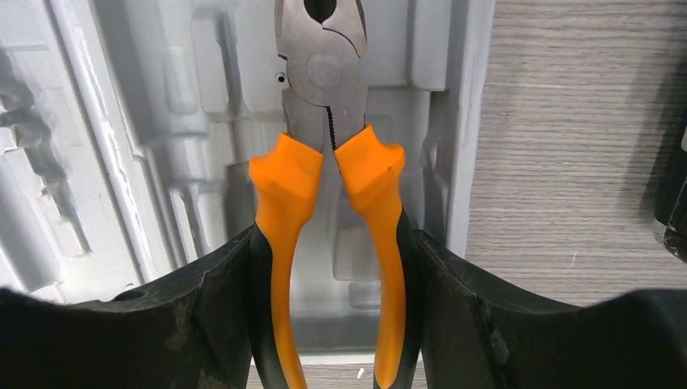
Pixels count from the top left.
Q1. Depth of the pliers @ (320,73) from the viewer? A rough figure will do. Reply in plain English.
A1. It's 95 mm away.

Q2. Depth of point (664,63) from the viewer? A rough figure will do. Reply in plain English.
A2. It's 128 mm away.

Q3. Depth of point (61,181) from the viewer? A rough figure will do. Reply in plain English.
A3. It's 134 mm away.

Q4. Depth of point (503,263) from the viewer? A rough figure will do. Reply in plain English.
A4. It's 165 mm away.

